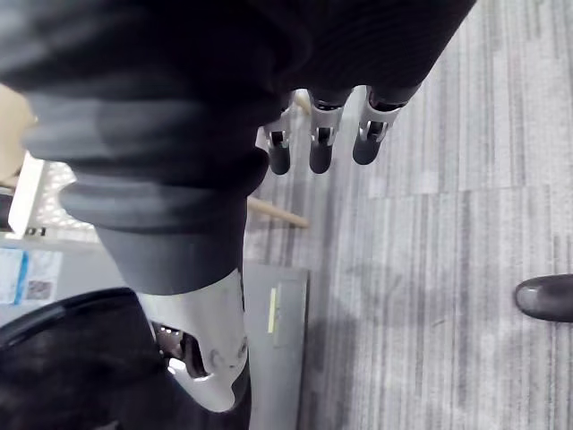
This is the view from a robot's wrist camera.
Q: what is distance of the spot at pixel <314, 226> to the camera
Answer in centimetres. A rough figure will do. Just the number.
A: 71
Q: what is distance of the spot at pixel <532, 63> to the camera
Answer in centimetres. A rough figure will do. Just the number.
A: 49
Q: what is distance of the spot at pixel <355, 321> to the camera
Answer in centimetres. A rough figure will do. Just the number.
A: 60
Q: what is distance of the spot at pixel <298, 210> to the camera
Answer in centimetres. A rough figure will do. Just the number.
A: 76
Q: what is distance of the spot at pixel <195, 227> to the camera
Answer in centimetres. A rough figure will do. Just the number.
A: 6
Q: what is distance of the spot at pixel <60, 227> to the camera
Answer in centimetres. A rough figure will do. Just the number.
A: 32
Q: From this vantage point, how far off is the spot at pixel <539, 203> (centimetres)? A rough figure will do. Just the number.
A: 45
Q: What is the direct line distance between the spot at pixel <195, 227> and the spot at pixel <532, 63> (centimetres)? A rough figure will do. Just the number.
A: 71
